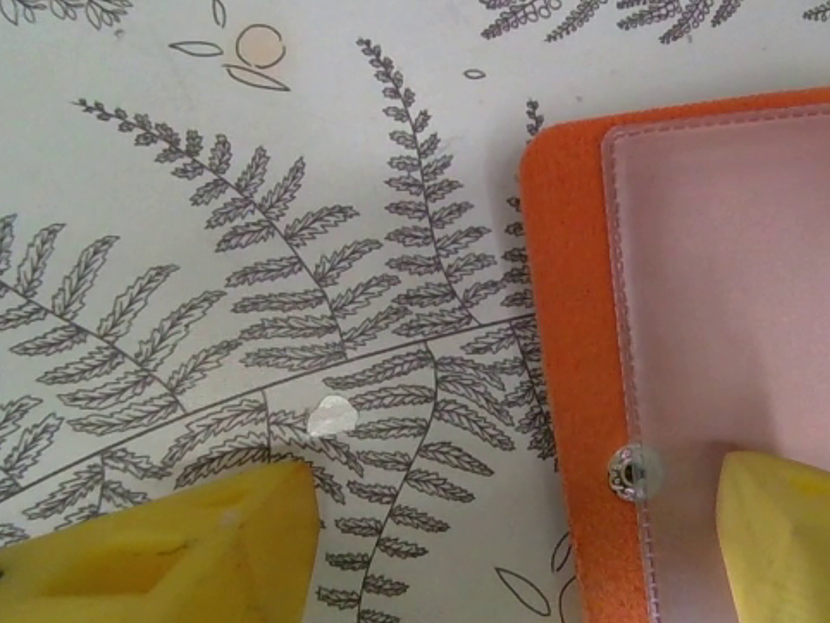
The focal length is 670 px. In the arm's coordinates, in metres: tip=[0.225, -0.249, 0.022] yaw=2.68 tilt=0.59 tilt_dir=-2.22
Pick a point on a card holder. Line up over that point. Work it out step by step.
Card holder: pixel (569, 279)
Going straight down, the gripper lands at: (511, 478)
Gap right in the image ~ 0.008 m
Gap up in the image ~ 0.030 m
Image right, in the arm's axes = (cos(yaw), sin(yaw)) = (cos(2.68), sin(2.68)) = (-0.895, 0.445)
Image up, in the arm's axes = (-sin(yaw), cos(yaw)) = (-0.445, -0.895)
Move = gap right * image right + gap up * image up = 0.008 * (-0.895, 0.445) + 0.030 * (-0.445, -0.895) = (-0.021, -0.023) m
Goal = tip + move = (0.225, -0.249) + (-0.021, -0.023) = (0.204, -0.272) m
Distance to move = sqrt((-0.021)**2 + (-0.023)**2) = 0.031 m
Lined up before the move (within 0.02 m)? 0.031 >= 0.02, so no
